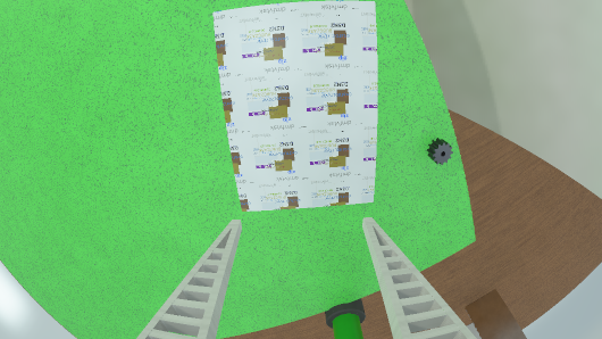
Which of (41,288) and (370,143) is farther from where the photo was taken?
(41,288)

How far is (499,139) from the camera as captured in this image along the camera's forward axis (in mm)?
1248

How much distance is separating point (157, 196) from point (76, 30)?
12.37 inches

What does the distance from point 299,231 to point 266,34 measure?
304 millimetres

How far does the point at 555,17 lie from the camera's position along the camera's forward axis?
266 mm

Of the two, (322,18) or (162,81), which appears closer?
(322,18)

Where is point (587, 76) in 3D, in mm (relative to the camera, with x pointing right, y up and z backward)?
(520, 160, -257)

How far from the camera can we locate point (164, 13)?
283mm

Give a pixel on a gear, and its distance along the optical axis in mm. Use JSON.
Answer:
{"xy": [440, 151], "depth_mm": 356}

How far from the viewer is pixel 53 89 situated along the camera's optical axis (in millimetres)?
311

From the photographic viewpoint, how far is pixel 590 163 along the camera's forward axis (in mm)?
326

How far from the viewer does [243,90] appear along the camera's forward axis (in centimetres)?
33.5

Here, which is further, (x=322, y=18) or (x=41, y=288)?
(x=41, y=288)

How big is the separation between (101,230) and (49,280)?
482 millimetres

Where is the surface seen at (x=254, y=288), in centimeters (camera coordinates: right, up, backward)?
(-9.2, -23.9, -49.6)

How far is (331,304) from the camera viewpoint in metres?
0.525

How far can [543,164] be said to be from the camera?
4.370 ft

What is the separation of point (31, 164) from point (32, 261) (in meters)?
0.431
